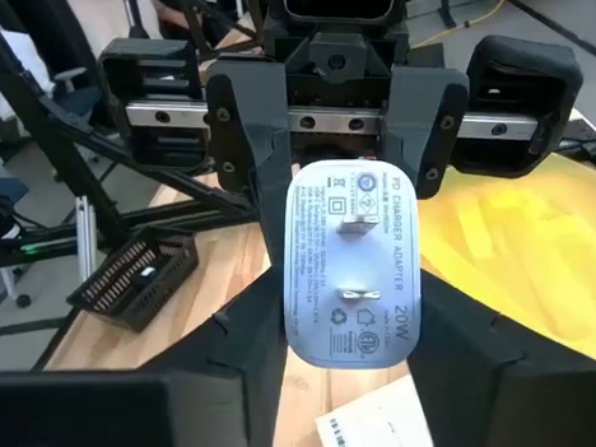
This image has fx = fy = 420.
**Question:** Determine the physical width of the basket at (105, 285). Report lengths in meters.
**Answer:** 0.156 metres.

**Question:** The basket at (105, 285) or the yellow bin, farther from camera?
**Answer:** The basket.

